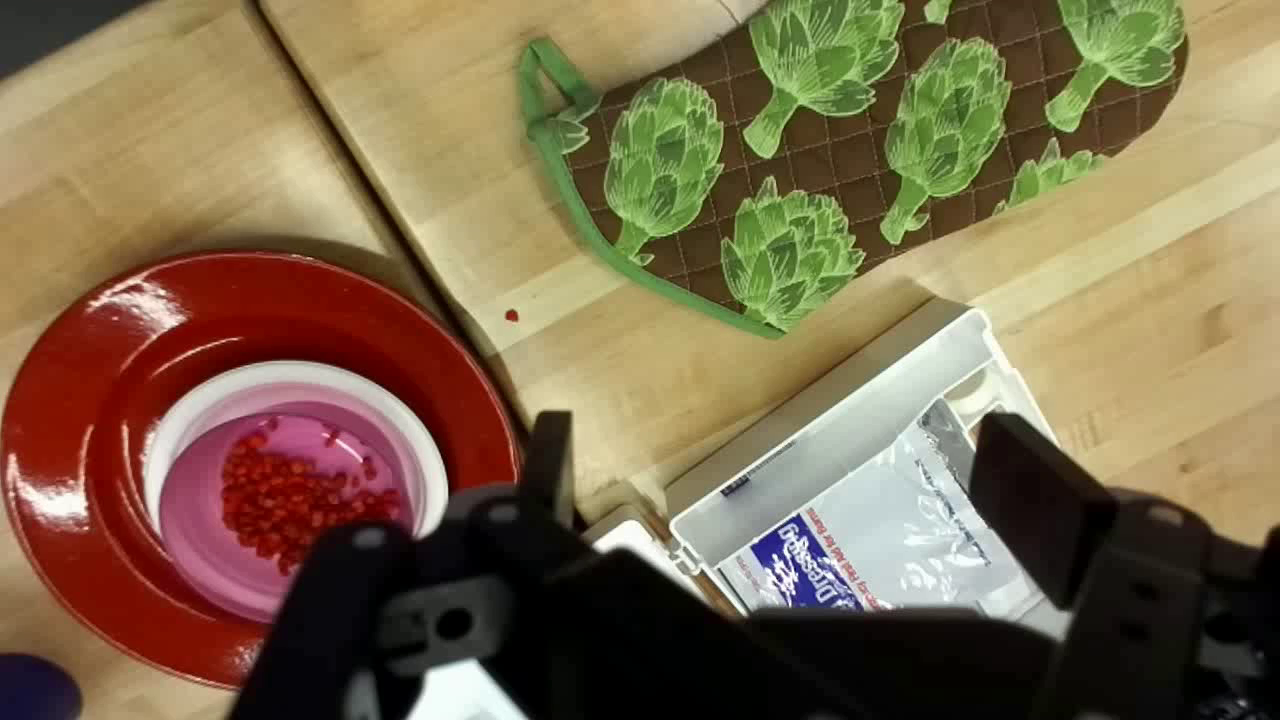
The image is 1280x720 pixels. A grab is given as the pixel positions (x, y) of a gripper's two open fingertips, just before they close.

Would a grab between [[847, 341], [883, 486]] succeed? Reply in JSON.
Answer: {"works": true}

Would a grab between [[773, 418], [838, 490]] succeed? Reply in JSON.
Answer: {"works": true}

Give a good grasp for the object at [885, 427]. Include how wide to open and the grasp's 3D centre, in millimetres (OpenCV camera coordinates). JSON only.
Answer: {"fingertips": [[801, 398], [862, 476]], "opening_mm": 57, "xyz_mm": [102, 42, 394]}

